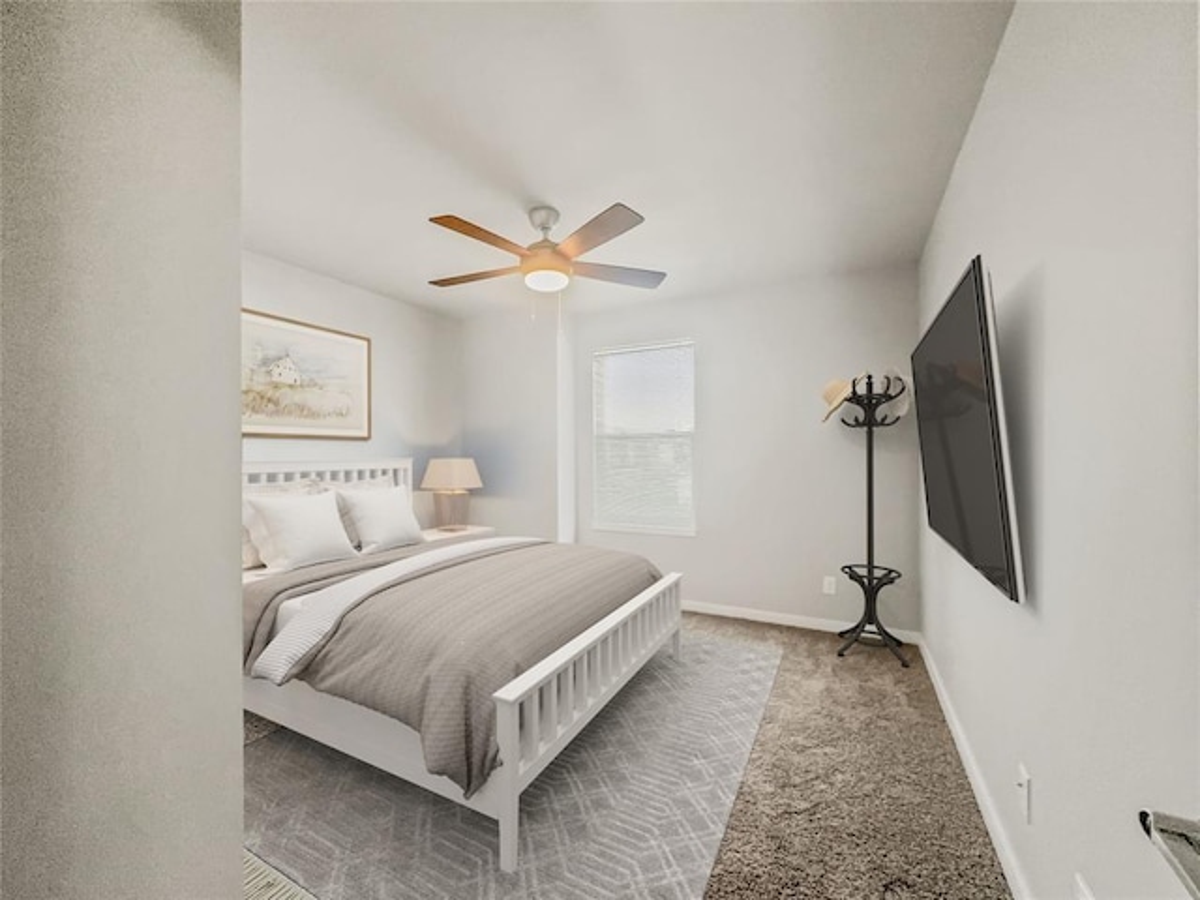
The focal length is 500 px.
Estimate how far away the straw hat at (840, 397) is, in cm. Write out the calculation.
Edge pixels: (857, 379), (822, 415)
Physical size ≈ 31.9 cm
Apparent size = √((857 - 822)² + (415 - 379)²) = 50 px
Depth = focal length × physical size / apparent size = 500 × 31.9 / 50 = 319.0 cm
